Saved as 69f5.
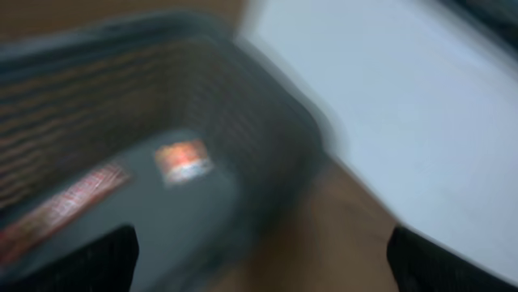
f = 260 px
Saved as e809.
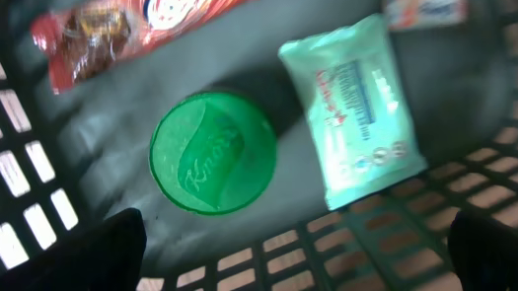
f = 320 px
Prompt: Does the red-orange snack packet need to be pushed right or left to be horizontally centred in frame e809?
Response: right

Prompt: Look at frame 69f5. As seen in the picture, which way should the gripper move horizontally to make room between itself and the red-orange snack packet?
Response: right

